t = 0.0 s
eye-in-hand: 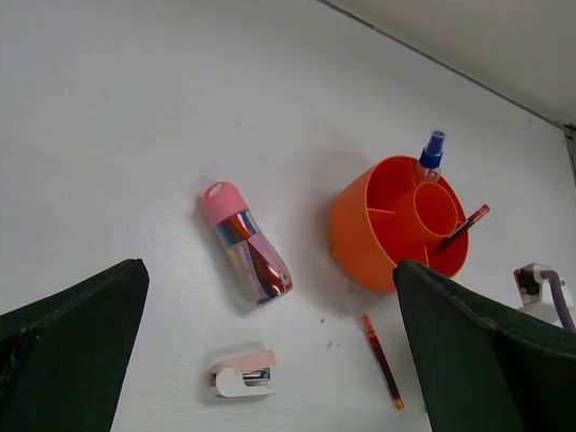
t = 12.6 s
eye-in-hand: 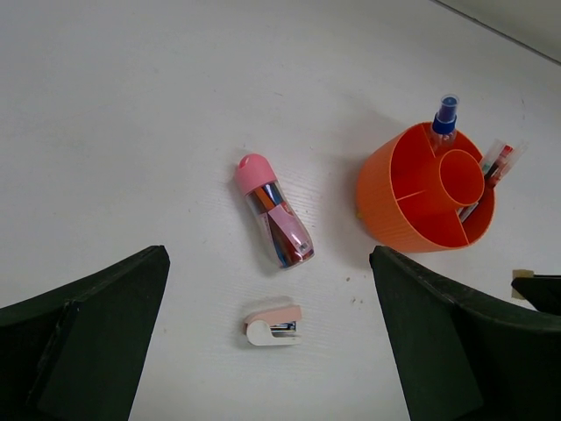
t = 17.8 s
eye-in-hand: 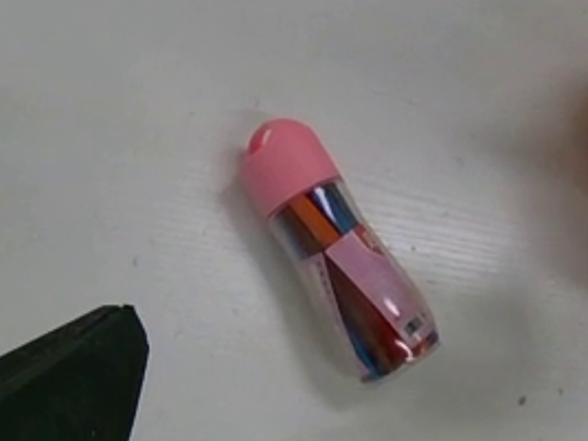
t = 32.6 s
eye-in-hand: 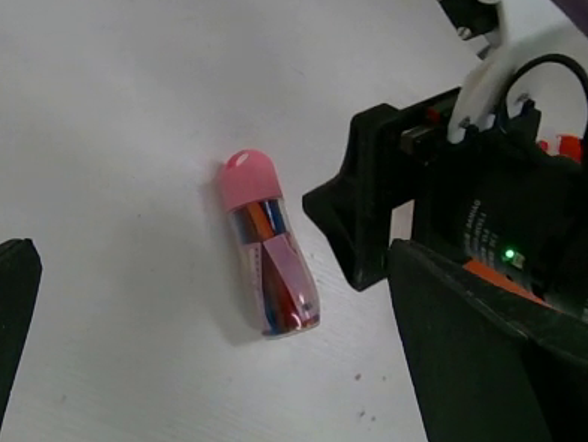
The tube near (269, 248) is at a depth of forty centimetres.
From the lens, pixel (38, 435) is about thirty-four centimetres away.
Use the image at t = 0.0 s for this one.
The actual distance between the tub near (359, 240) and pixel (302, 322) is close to eleven centimetres.
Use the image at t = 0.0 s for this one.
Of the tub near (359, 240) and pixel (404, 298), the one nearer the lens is pixel (404, 298).
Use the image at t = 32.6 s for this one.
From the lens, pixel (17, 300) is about thirteen centimetres away.
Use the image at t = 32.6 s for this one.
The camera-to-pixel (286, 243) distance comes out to forty-one centimetres.
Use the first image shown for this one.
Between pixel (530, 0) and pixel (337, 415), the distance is sixty-six centimetres.
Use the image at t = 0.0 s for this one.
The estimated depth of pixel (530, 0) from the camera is sixty-four centimetres.
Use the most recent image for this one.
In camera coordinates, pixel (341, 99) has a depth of fifty-one centimetres.
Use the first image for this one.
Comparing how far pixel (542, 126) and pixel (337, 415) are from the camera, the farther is pixel (542, 126).
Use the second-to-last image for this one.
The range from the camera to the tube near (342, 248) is thirty-nine centimetres.
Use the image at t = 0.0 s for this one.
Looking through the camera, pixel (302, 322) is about forty-five centimetres away.
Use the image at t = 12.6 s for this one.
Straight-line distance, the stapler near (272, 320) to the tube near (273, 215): eleven centimetres.
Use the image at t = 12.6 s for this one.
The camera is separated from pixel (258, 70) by forty-four centimetres.
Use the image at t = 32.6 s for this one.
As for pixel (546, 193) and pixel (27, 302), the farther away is pixel (546, 193).
